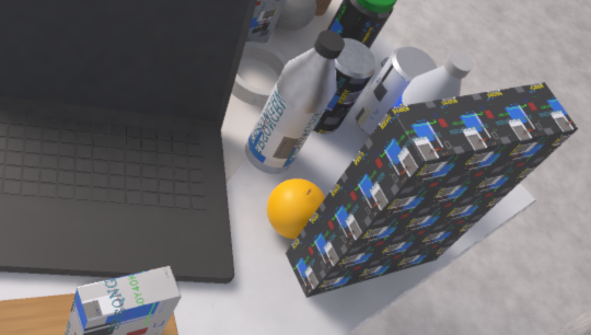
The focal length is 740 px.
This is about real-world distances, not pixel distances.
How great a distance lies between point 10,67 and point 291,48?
0.417 m

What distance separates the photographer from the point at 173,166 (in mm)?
876

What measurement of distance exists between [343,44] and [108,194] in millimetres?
307

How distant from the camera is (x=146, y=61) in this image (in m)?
0.855

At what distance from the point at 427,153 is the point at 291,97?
227mm

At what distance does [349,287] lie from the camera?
883 mm

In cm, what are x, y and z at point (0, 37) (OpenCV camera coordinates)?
(-32.2, -14.2, 79.5)

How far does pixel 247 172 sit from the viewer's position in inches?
36.53

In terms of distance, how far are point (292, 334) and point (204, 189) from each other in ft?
0.651

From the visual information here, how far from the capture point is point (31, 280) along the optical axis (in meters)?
0.745

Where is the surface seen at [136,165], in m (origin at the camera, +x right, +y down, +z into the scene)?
(-0.186, -0.002, 0.857)

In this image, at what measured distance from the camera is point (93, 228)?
79.1cm

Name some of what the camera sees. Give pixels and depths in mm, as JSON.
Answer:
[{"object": "jar", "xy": [364, 9], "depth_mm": 1029}, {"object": "box", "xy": [426, 183], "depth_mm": 694}]

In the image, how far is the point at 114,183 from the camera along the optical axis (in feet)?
2.731

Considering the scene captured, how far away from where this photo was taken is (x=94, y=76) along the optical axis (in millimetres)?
849
